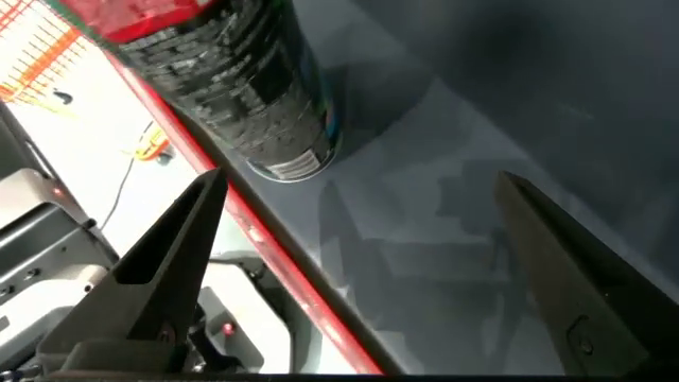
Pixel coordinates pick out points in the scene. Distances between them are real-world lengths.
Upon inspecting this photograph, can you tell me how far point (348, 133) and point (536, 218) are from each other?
15.9cm

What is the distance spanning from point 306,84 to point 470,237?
13.6cm

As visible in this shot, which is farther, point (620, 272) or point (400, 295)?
point (400, 295)

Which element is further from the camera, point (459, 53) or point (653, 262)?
point (459, 53)

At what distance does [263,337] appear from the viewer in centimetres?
93.5

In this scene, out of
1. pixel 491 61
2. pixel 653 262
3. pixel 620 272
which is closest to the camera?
pixel 620 272

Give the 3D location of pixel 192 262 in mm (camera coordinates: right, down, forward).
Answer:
(-39, 19, 92)

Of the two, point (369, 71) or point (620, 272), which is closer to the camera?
point (620, 272)

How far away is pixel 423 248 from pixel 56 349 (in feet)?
0.605

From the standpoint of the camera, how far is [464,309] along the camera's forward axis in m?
0.202

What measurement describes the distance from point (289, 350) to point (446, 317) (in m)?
0.822

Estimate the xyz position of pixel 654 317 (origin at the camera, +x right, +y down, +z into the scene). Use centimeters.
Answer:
(6.2, 2.5, 6.7)

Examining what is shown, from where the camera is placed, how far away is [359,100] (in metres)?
0.246

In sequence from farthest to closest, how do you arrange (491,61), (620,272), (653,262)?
(491,61) → (653,262) → (620,272)

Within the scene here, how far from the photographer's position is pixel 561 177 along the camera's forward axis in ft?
0.715

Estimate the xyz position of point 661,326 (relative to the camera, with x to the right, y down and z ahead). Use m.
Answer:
(0.062, 0.026, 0.066)

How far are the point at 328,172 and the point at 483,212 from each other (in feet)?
0.335

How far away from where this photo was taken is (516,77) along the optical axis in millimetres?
239

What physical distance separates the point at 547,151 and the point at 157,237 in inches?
9.06

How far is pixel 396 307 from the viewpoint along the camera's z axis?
0.206 m

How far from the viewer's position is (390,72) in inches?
9.81

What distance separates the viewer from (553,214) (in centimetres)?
9.3

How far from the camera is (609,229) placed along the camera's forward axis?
0.207 metres
